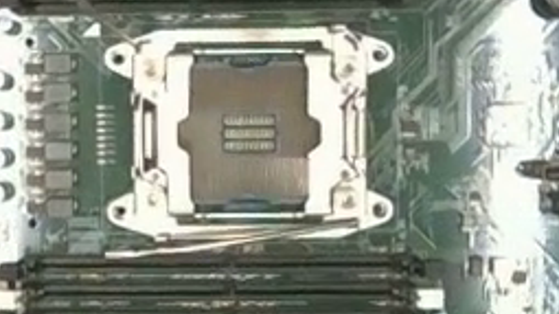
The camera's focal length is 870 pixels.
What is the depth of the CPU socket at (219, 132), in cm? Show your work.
True size ≈ 8.3 cm
Endpoints: (135, 134), (365, 131)
Size in the image = √((365 - 135)² + (134 - 131)²) = 230 px
Depth = focal length × true size / size in the image = 870 × 8.3 / 230 = 31.4 cm
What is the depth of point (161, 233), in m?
0.314
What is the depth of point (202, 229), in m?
0.315
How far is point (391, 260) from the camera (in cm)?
31.1
